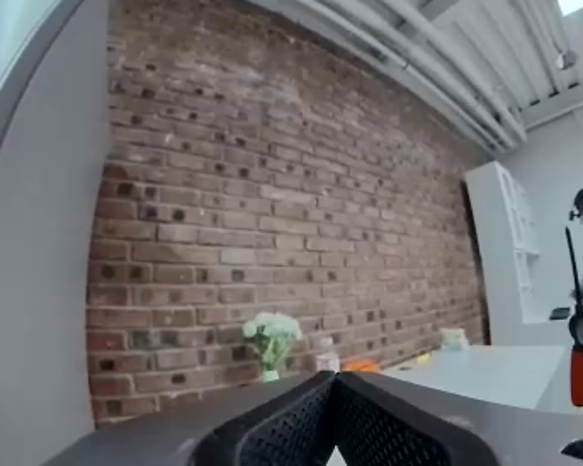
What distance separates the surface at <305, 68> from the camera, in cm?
Approximately 117.8 centimeters.
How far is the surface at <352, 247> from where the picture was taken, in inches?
Approximately 41.1 inches.
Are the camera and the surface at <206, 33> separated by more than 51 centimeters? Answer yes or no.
Yes.
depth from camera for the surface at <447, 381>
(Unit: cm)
Approximately 67.5 centimeters.
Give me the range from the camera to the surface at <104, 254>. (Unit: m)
Approximately 0.634 meters.
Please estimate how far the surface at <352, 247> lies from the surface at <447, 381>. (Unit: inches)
Approximately 24.6 inches.
